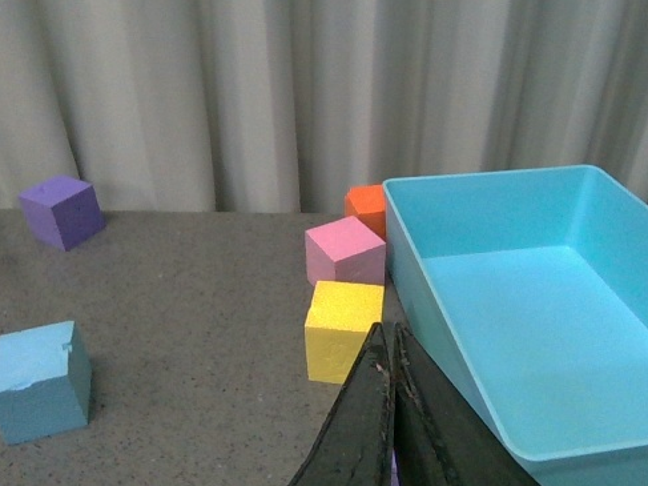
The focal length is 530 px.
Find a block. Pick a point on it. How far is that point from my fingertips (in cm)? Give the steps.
Where the fingertips would meet: pixel (372, 337), depth ≈ 10.0 cm
Block: pixel (35, 390), depth ≈ 36.9 cm
Forward = object depth - fingertip depth = 36.9 - 10.0 = 26.9 cm
Right of the fingertips ≈ -21.5 cm
Down from the fingertips ≈ 9.9 cm
Straight-line distance = √(forward² + right² + down²) = √(26.9² + (-21.5)² + 9.9²) = 35.8 cm
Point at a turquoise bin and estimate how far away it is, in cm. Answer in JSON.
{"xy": [591, 332], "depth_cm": 48.8}
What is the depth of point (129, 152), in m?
0.652
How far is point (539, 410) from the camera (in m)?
0.415
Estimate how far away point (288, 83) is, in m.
0.611
